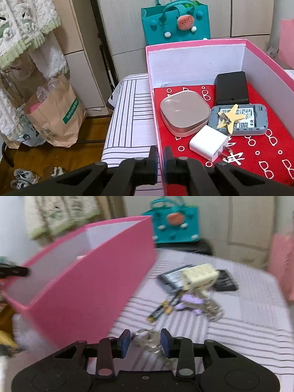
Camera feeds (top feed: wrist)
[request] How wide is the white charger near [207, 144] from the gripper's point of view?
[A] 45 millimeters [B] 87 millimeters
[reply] [A] 45 millimeters
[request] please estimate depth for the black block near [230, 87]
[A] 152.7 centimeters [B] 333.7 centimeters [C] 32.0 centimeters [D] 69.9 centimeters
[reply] [C] 32.0 centimeters
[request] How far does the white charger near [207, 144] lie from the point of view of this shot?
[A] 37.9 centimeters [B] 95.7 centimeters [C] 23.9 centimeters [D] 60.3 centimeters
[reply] [C] 23.9 centimeters
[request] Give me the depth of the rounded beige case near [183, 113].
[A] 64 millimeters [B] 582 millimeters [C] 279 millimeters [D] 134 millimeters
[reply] [C] 279 millimeters
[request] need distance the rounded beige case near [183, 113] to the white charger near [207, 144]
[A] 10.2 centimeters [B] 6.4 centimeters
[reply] [B] 6.4 centimeters
